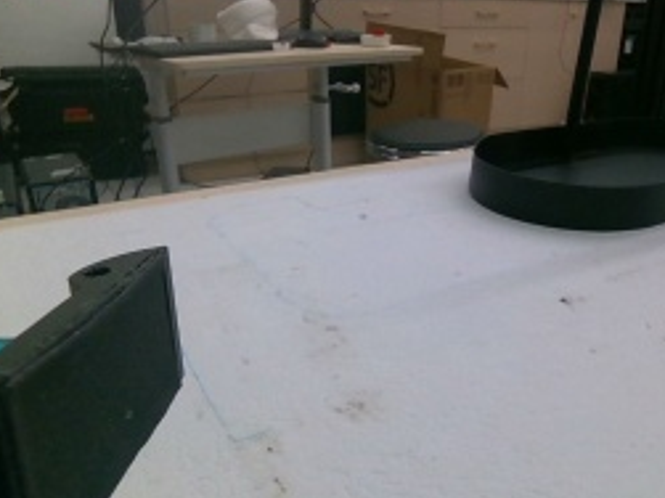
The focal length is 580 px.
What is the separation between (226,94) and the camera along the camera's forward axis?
84.57 inches

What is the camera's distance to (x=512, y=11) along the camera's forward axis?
2.631 metres

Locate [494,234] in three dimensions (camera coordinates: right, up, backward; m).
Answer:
(0.102, 0.009, -0.354)

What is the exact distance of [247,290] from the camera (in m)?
0.296

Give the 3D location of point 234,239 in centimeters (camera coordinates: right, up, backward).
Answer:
(-5.8, 0.6, -35.8)

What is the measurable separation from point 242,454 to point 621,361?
0.152 m

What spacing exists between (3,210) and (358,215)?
1.207 meters

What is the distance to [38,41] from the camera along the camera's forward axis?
266.5cm

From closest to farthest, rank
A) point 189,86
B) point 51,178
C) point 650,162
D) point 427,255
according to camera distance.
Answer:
point 427,255
point 650,162
point 51,178
point 189,86

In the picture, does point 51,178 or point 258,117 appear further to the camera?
point 258,117

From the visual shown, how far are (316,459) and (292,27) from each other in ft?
6.801

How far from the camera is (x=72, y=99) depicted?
7.932ft

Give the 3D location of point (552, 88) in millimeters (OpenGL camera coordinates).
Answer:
(1149, 838, -2882)

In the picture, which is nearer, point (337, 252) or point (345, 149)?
point (337, 252)

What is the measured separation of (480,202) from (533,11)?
267.6 centimetres

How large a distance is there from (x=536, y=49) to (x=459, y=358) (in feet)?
9.503

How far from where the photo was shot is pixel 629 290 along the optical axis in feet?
0.919

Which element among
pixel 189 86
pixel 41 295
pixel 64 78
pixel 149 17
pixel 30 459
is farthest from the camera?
pixel 64 78

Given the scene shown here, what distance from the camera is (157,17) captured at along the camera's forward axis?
1.837m

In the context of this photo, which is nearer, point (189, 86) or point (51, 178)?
point (51, 178)

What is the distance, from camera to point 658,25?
2154 mm

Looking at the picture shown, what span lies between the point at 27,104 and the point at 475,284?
255.5cm

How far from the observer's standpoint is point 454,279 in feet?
0.978
